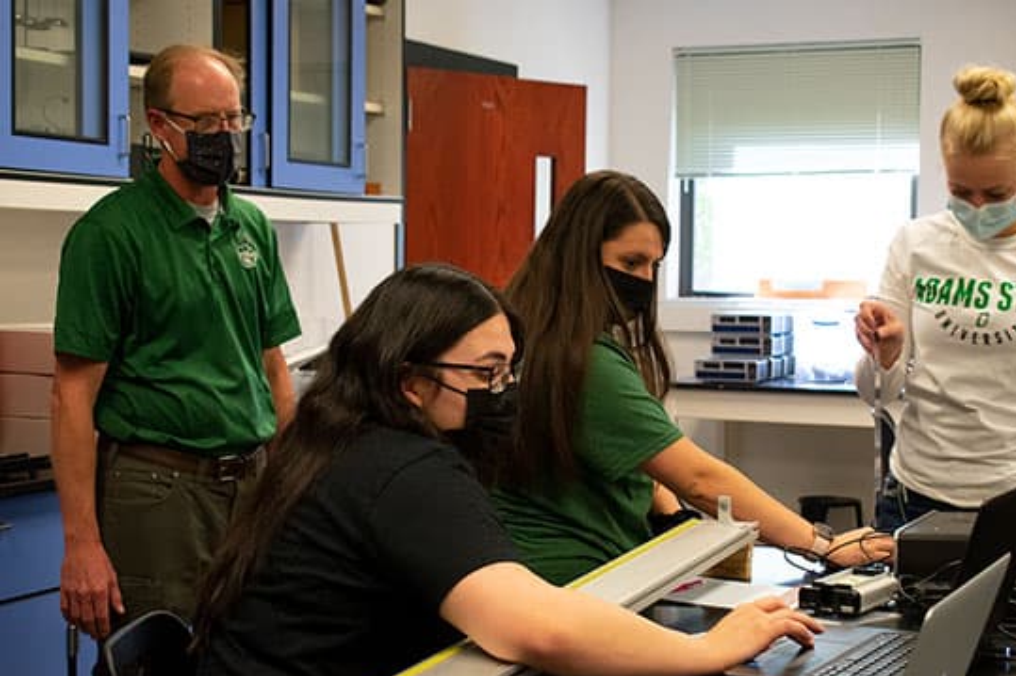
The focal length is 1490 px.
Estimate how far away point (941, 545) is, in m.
2.018
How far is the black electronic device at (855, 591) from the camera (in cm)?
193.8
